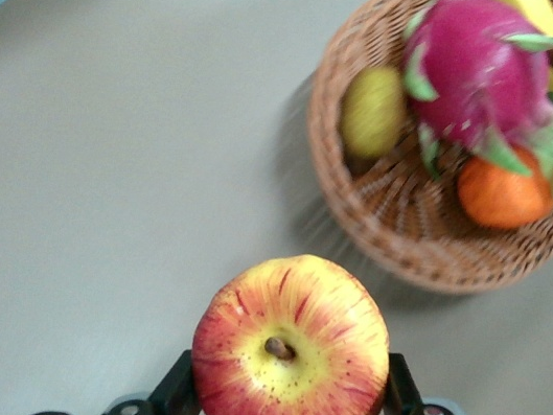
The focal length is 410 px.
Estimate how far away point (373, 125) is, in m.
0.291
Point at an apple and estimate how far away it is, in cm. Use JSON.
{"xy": [291, 358], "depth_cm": 12.8}
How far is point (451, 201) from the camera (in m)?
0.357
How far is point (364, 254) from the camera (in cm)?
35.2
